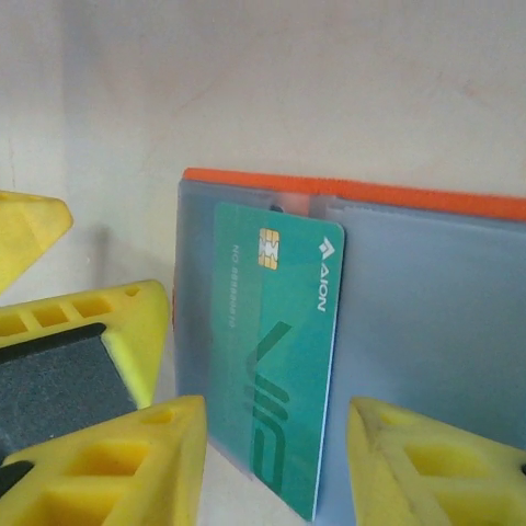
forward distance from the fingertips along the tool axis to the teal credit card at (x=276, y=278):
1.8 in
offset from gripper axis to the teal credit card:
0.0 in left and 0.4 in up
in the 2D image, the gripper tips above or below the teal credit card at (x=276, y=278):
below
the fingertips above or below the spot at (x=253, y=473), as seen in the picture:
above
